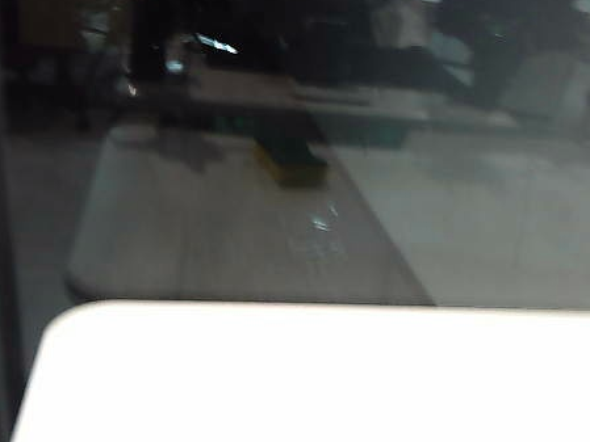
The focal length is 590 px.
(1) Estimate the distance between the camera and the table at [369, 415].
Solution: 39.8 cm
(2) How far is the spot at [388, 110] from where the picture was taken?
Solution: 43.6 cm
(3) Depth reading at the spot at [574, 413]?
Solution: 43.0 cm
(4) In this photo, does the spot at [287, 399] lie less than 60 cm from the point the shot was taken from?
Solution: yes
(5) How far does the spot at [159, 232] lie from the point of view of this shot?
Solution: 45.1 cm
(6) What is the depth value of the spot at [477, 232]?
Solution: 50.4 cm
